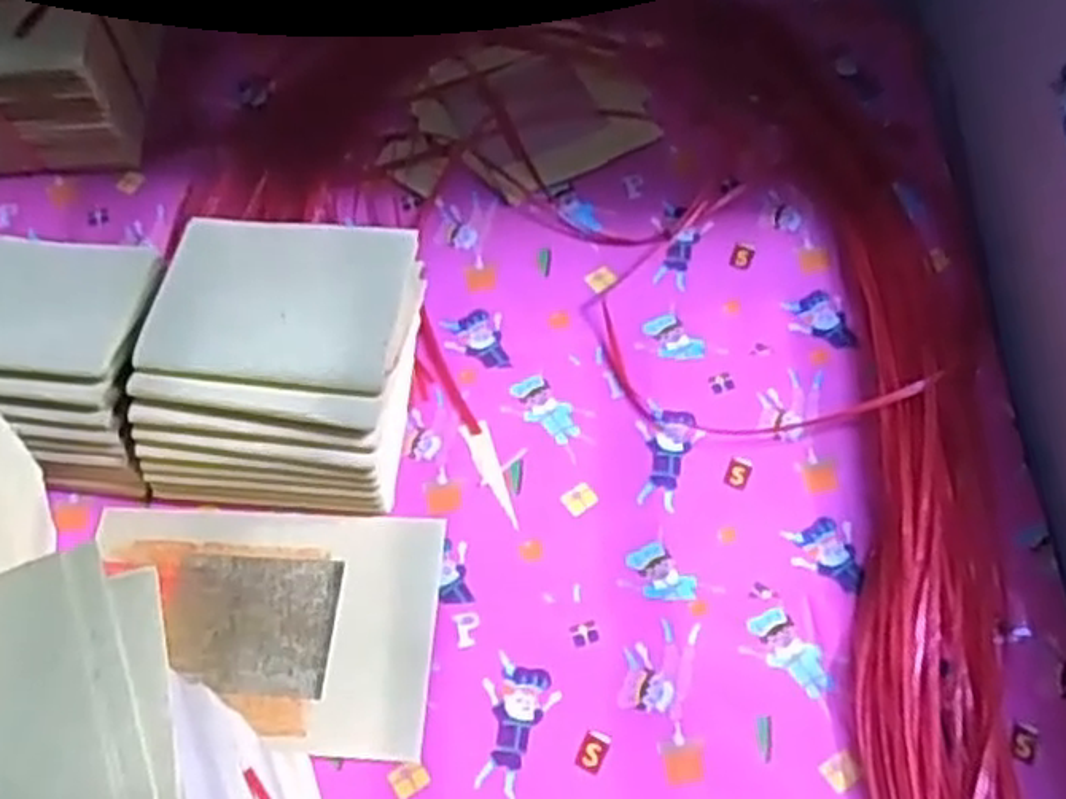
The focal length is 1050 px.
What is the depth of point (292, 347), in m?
0.642
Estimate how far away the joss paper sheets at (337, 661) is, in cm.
65.8
